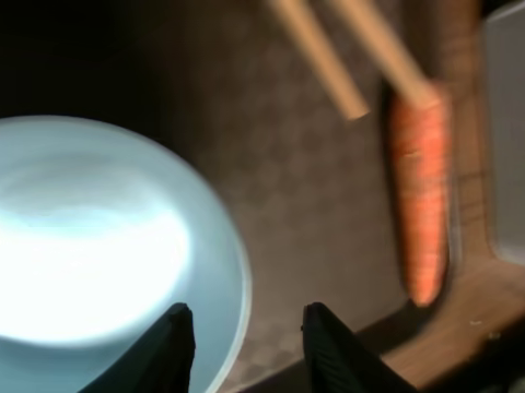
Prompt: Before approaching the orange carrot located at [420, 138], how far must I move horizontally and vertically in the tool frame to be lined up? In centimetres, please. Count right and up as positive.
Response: [8.8, 2.1]

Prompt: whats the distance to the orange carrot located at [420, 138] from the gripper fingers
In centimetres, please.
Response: 13.5

